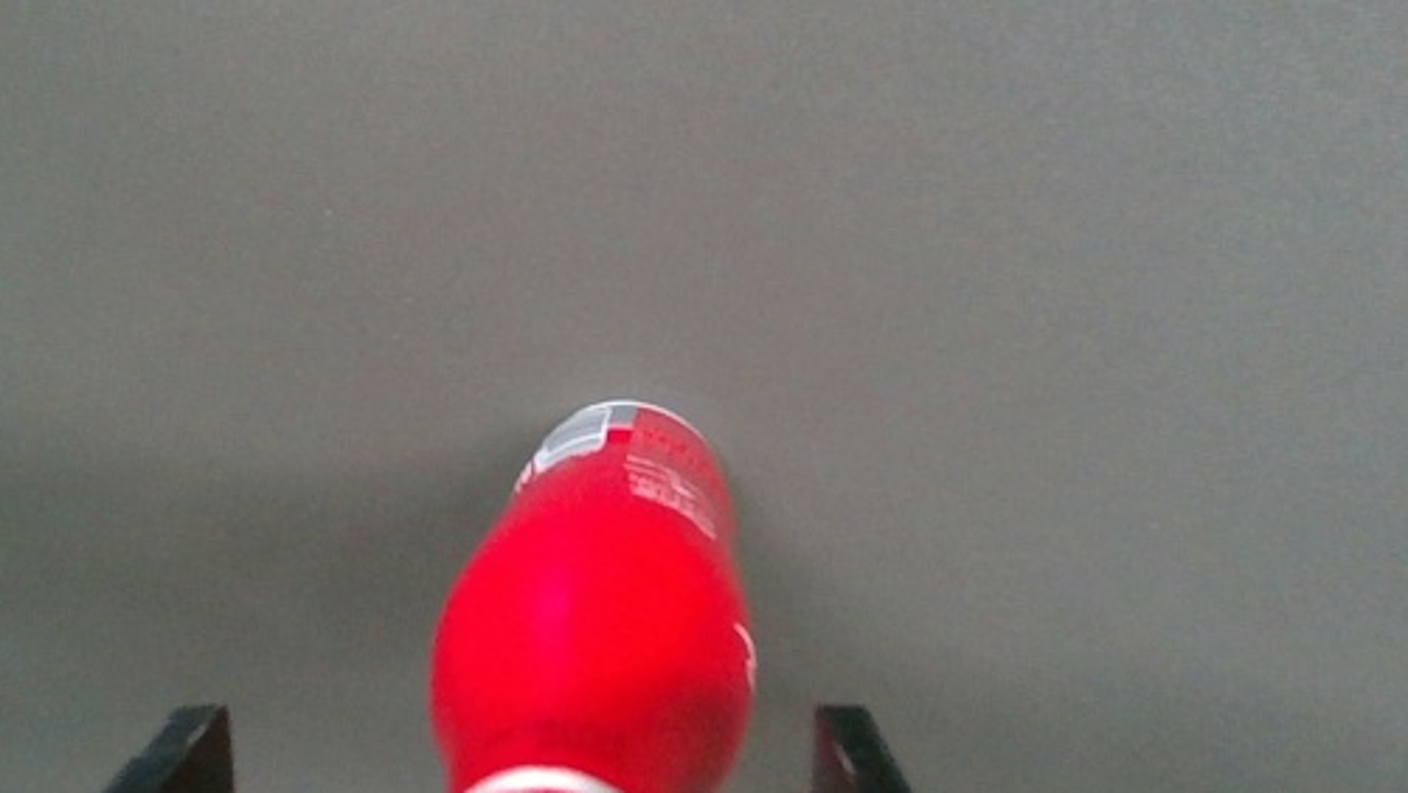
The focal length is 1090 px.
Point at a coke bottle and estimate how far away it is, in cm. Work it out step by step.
Location: (594, 648)
Opposite edges: (434, 706), (737, 750)
Size in pixels = √((737 − 434)² + (750 − 706)²) = 306 px
Actual size ≈ 4.4 cm
Distance from the camera = focal length × actual size / size in pixels = 1090 × 4.4 / 306 = 15.7 cm
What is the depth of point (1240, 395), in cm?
26.6
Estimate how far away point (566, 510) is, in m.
0.179
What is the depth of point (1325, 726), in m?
0.274
